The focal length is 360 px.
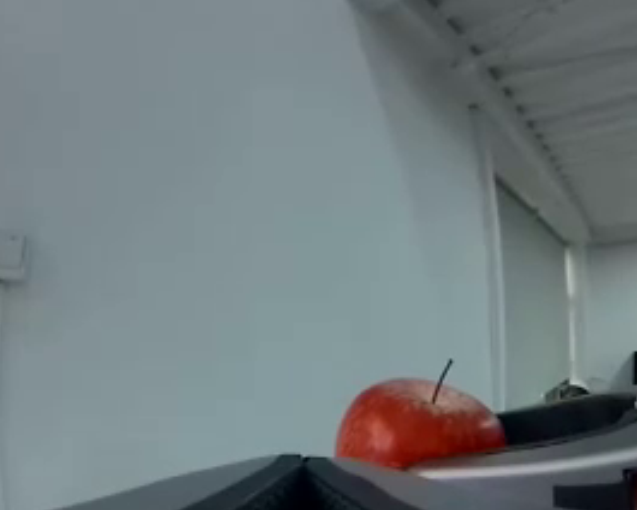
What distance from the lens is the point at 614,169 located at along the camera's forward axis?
9.516 feet

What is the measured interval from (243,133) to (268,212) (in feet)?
0.633

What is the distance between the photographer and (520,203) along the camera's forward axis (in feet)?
9.626

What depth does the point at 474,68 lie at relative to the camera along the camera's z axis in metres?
1.731

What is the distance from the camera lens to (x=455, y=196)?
5.131 feet

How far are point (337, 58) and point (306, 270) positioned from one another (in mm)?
714

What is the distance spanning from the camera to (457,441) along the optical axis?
5.10 inches

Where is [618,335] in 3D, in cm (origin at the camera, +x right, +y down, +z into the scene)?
(411.5, 103.1, 413.1)

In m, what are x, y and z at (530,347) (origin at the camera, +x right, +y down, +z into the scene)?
(1.734, 0.733, 2.696)

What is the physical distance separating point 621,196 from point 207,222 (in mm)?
4578

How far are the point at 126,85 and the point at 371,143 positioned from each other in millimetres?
764

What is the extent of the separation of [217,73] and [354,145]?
471 mm

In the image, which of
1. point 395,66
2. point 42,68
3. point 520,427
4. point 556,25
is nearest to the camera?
point 520,427

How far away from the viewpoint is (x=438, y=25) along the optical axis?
1519mm

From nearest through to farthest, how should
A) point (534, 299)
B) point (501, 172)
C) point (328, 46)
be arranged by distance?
point (328, 46) → point (501, 172) → point (534, 299)

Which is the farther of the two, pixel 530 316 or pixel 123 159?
pixel 530 316

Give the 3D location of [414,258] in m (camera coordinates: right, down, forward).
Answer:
(0.335, 0.011, 1.248)

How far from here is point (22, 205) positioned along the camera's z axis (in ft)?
1.574

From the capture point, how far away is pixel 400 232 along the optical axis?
47.37 inches

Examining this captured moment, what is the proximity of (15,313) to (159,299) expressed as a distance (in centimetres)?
24.7

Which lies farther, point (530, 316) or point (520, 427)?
point (530, 316)

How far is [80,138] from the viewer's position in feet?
1.828

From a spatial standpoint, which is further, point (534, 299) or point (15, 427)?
point (534, 299)
